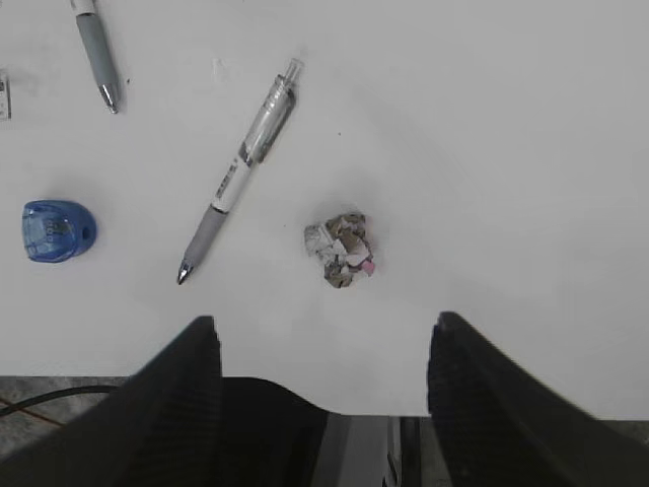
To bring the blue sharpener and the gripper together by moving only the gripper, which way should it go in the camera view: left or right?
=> left
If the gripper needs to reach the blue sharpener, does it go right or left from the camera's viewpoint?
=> left
